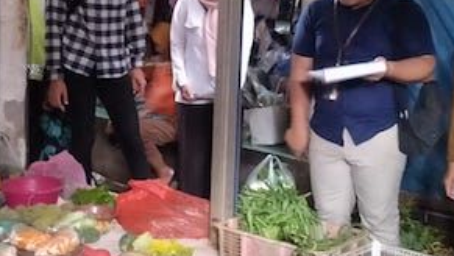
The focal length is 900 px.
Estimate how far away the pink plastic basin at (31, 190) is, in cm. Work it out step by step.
Edges: (1, 192), (62, 188)
Physical size ≈ 35.2 cm
Size in the image = √((62 − 1)² + (192 − 188)²) = 61 px
Depth = focal length × physical size / size in the image = 900 × 35.2 / 61 = 519.3 cm
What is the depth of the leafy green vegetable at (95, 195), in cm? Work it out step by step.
Edges: (70, 197), (115, 195)
Physical size ≈ 26.1 cm
Size in the image = √((115 − 70)² + (197 − 195)²) = 45 px
Depth = focal length × physical size / size in the image = 900 × 26.1 / 45 = 522.0 cm
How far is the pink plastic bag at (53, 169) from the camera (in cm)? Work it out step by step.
Edges: (40, 160), (86, 188)
Physical size ≈ 32.8 cm
Size in the image = √((86 − 40)² + (188 − 160)²) = 54 px
Depth = focal length × physical size / size in the image = 900 × 32.8 / 54 = 546.7 cm
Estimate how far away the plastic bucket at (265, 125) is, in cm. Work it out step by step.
Edges: (244, 125), (286, 125)
Physical size ≈ 25.8 cm
Size in the image = 286 − 244 = 42 px
Depth = focal length × physical size / size in the image = 900 × 25.8 / 42 = 552.9 cm
